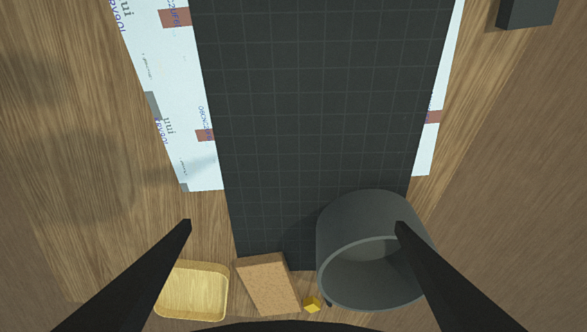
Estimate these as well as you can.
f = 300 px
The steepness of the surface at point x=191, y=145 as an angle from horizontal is 0 deg.
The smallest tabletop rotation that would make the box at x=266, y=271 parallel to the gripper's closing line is 77 deg.
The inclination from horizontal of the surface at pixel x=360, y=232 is 89 deg.
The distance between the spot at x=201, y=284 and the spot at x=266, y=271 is 12.2 cm.
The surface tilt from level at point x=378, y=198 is 86 deg.
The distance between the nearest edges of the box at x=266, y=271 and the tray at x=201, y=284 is 2.2 cm.
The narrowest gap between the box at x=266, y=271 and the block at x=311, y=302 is 0.4 cm.
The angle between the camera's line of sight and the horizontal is 55 deg.
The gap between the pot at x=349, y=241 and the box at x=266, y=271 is 5.5 cm.
